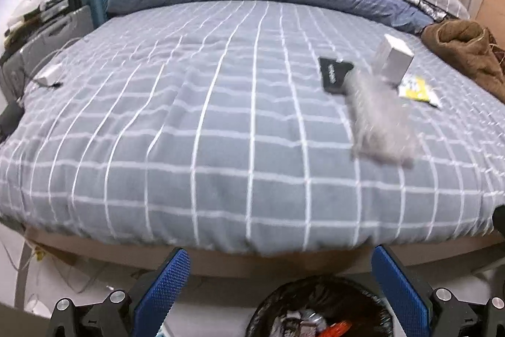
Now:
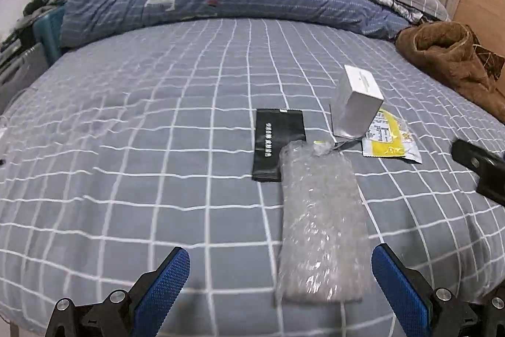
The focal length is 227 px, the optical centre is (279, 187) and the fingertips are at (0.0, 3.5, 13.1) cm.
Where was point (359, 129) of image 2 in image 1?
[396, 76]
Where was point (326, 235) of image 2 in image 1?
[386, 120]
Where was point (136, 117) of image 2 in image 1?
[216, 51]
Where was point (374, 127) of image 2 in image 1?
[406, 80]
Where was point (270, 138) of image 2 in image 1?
[333, 72]
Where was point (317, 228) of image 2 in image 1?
[379, 114]
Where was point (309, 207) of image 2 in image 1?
[372, 103]
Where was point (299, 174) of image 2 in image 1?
[361, 87]
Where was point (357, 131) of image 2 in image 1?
[395, 77]
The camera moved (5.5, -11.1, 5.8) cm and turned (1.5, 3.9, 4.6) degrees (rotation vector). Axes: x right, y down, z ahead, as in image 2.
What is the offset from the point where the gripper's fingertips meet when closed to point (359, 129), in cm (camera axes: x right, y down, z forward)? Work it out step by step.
Match in image 1: (396, 76)
Lens distortion: too large to triangulate
Depth ≈ 26.1 cm
Right of the camera ≈ 9.8 cm
Down from the camera ≈ -7.1 cm
Offset = (right, down, depth) - fingertips = (9.8, -7.1, 26.1) - (0.0, 3.5, 13.1) = (9.8, -10.6, 13.0) cm
Is that point where the fingertips would close? no
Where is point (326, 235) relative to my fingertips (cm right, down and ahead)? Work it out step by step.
Match in image 1: (386, 120)
Lens distortion: too large to triangulate
Depth ≈ 16.4 cm
Right of the camera = (x - centre x) * depth / focal length = (326 - 279) * 16.4 / 227 = 3.4 cm
Down from the camera = (y - centre y) * depth / focal length = (235 - 187) * 16.4 / 227 = 3.5 cm
Offset = (right, down, depth) - fingertips = (3.4, 3.5, 16.4) - (0.0, 3.5, 13.1) = (3.4, 0.0, 3.3) cm
Is that point where the fingertips would close? no
